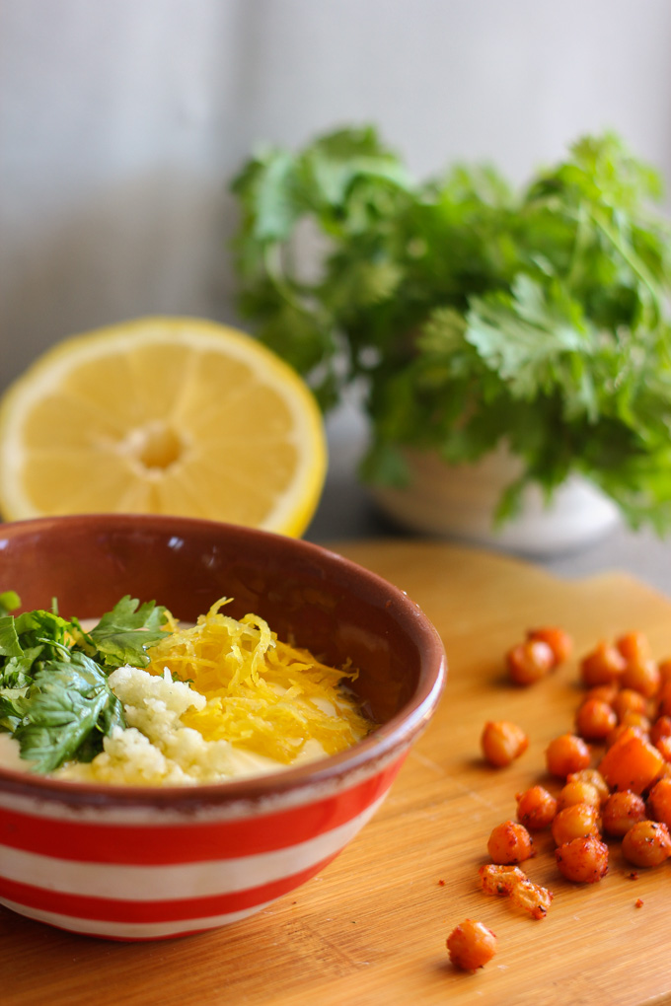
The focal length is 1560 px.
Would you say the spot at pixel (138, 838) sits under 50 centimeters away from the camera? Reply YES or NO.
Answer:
YES.
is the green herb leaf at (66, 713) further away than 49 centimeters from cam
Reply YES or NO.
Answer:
NO.
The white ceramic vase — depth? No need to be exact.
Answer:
Approximately 53 centimeters.
